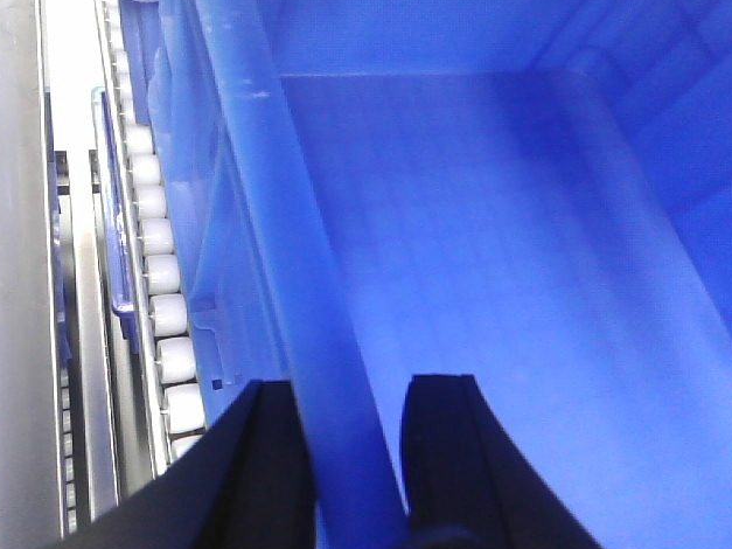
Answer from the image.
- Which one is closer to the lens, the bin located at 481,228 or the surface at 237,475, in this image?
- The nearer one is the surface at 237,475.
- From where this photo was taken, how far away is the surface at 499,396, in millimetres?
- Close to 311 millimetres.
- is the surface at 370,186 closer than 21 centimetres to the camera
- no
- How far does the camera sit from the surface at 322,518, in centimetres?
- About 9.9 centimetres from the camera.
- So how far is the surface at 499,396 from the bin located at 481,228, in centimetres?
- The distance is about 9.5 centimetres.
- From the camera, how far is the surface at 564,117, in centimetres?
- 39.8 centimetres from the camera.
